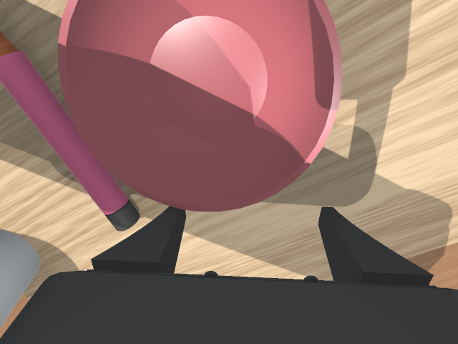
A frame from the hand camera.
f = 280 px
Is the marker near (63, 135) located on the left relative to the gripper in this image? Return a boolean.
true
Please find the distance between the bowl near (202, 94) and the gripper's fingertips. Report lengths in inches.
2.7 in
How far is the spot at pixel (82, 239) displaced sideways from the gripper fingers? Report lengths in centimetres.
left: 11.9 cm
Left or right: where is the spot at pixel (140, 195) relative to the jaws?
left
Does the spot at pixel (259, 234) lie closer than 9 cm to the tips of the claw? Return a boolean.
true
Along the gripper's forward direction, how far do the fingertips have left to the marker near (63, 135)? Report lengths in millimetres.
10 mm
